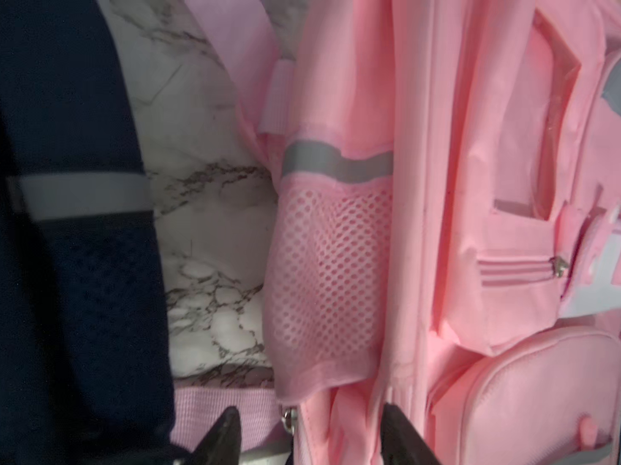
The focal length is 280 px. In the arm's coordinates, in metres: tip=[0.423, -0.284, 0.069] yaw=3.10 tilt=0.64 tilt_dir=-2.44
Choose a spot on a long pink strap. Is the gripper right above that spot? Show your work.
Long pink strap: pixel (201, 403)
Going straight down, the gripper lands at: (250, 355)
Gap right in the picture ≈ -0.023 m
Gap up in the picture ≈ -0.017 m
Picture right, in the arm's axes = (cos(yaw), sin(yaw)) = (cos(3.10), sin(3.10)) = (-0.999, 0.042)
Picture up, in the arm's axes = (-sin(yaw), cos(yaw)) = (-0.042, -0.999)
Move = gap right * picture right + gap up * picture up = -0.023 * (-0.999, 0.042) + (-0.017) * (-0.042, -0.999) = (0.024, 0.016) m
New position = tip + move = (0.423, -0.284) + (0.024, 0.016) = (0.447, -0.268) m
Length of the move = sqrt(0.024^2 + 0.016^2) = 0.029 m
Lined up (within 0.02 m)? 0.029 >= 0.02, so no
